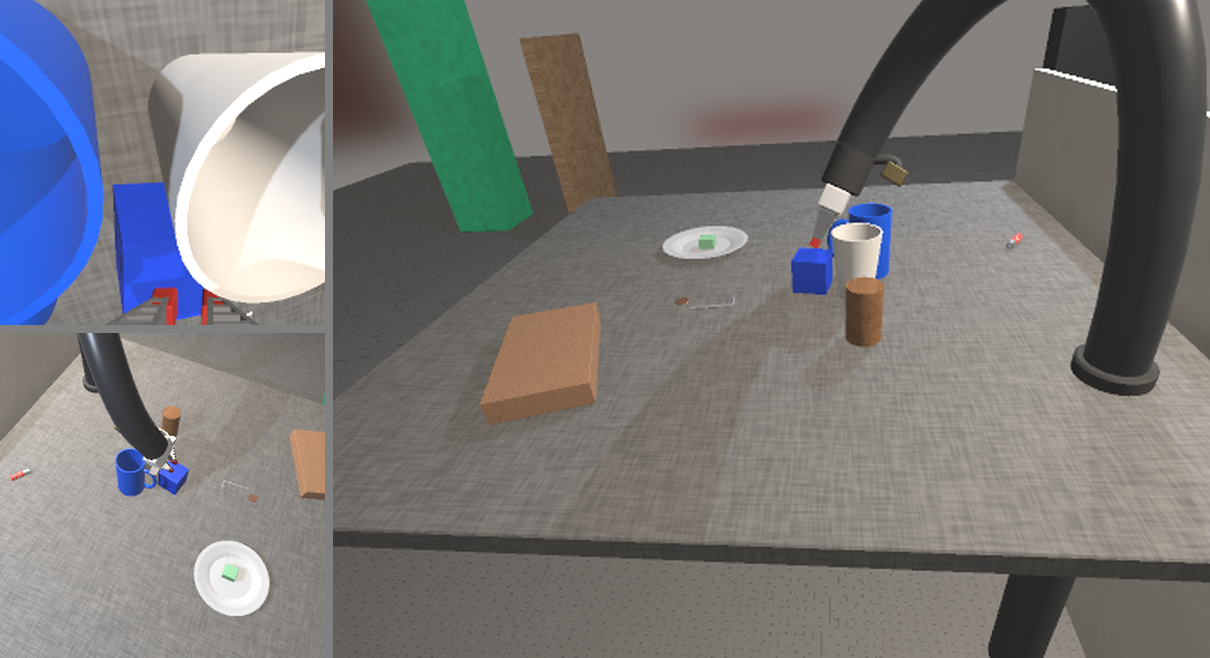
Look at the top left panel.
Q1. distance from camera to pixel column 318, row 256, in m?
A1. 0.104 m

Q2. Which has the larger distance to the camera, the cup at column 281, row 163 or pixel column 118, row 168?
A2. pixel column 118, row 168

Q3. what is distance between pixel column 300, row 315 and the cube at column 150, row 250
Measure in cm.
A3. 24.4 cm

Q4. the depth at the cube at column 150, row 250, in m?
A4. 0.142 m

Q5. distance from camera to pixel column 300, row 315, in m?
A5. 0.290 m

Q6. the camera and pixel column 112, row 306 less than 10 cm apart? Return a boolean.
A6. false

